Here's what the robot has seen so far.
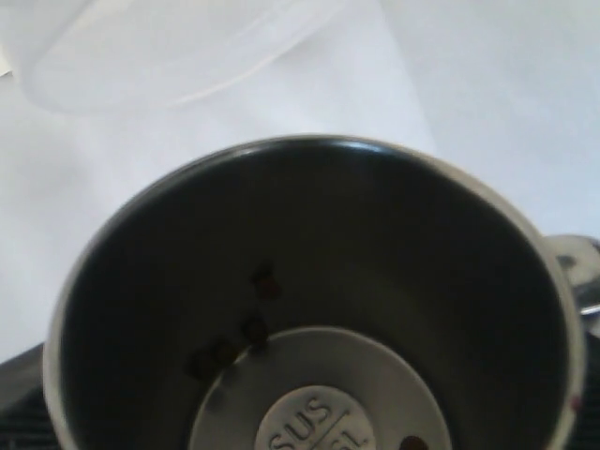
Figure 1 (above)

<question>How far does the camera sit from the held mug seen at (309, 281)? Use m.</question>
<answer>about 0.121 m</answer>
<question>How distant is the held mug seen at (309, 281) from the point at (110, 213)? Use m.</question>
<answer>about 0.344 m</answer>
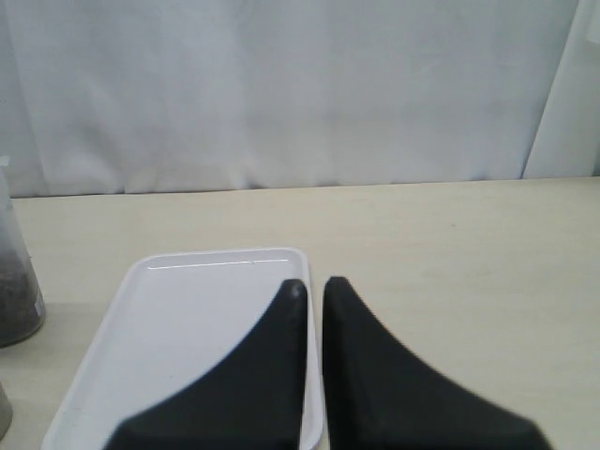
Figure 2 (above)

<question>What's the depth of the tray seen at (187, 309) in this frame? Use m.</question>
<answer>about 0.464 m</answer>
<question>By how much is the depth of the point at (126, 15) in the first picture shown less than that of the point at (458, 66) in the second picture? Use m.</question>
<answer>0.213 m</answer>
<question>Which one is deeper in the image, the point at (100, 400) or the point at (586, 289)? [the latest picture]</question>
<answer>the point at (586, 289)</answer>
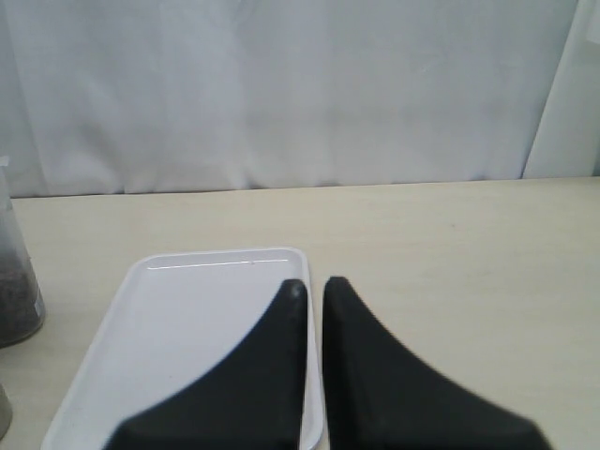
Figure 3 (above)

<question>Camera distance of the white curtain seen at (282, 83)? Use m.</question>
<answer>about 0.635 m</answer>
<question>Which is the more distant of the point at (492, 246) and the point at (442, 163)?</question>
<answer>the point at (442, 163)</answer>
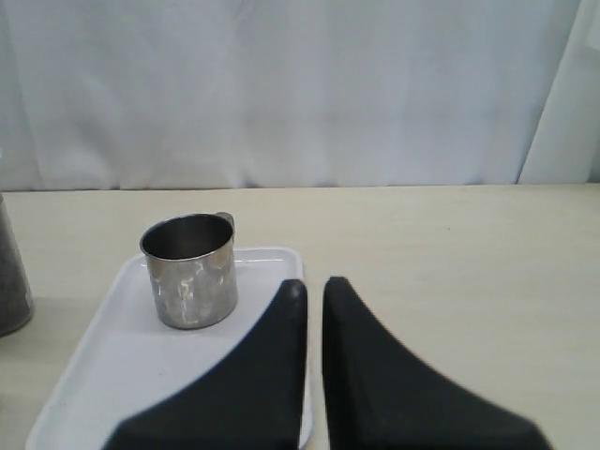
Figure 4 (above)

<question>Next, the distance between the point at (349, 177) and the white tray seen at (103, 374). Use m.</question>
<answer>about 0.444 m</answer>
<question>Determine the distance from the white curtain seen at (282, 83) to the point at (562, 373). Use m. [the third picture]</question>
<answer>about 0.462 m</answer>
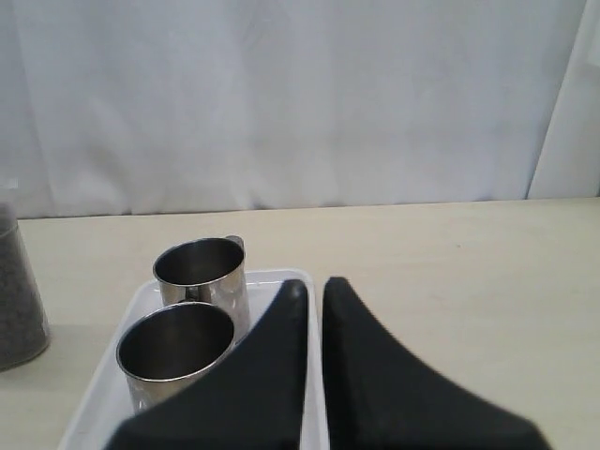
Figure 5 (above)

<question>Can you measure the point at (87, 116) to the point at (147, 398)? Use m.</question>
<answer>about 0.471 m</answer>
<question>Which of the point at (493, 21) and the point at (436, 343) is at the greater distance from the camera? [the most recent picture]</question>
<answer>the point at (493, 21)</answer>
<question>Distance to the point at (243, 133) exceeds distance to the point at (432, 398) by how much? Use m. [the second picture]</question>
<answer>about 0.610 m</answer>
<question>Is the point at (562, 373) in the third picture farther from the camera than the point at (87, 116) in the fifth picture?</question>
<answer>no</answer>
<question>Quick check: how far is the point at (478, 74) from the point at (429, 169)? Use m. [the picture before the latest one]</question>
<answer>about 0.150 m</answer>
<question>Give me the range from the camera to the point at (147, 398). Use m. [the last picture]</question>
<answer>about 0.309 m</answer>
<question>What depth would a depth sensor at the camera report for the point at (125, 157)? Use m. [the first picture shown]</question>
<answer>about 0.415 m</answer>
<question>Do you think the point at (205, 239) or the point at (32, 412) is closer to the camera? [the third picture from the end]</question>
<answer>the point at (32, 412)</answer>
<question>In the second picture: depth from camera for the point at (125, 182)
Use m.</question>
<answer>about 0.715 m</answer>
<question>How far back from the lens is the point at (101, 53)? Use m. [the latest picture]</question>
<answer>about 0.612 m</answer>
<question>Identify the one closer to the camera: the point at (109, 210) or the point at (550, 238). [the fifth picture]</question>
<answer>the point at (550, 238)</answer>
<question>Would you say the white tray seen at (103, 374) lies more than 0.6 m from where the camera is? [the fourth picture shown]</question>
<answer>no</answer>
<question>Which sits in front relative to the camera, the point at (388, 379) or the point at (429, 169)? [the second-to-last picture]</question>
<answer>the point at (388, 379)</answer>
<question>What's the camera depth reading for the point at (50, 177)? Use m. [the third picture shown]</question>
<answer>about 0.708 m</answer>
